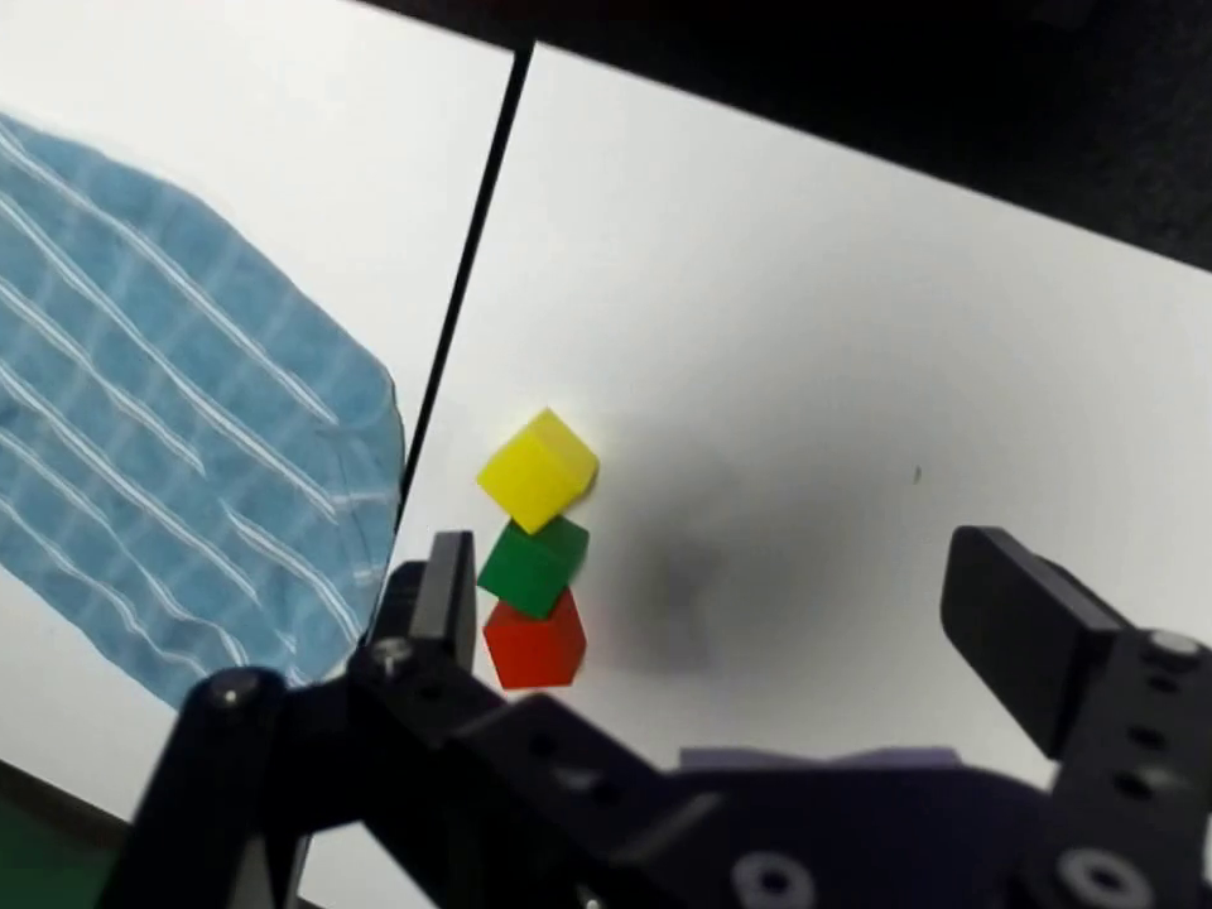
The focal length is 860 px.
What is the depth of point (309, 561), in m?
0.64
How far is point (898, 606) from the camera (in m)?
0.53
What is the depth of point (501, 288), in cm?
52.5
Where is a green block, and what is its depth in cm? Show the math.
Location: (533, 559)
Edge pixels: (508, 602), (560, 517)
Apparent size = √((560 - 508)² + (602 - 517)²) = 100 px
Actual size ≈ 6.3 cm
Depth = focal length · actual size / apparent size = 860 · 6.3 / 100 = 54.2 cm
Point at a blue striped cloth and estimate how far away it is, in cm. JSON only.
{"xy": [39, 332], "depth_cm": 62.7}
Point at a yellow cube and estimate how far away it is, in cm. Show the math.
Location: (539, 471)
Edge pixels: (502, 508), (577, 436)
Apparent size = √((577 - 502)² + (508 - 436)²) = 104 px
Actual size ≈ 6.3 cm
Depth = focal length · actual size / apparent size = 860 · 6.3 / 104 = 52.1 cm
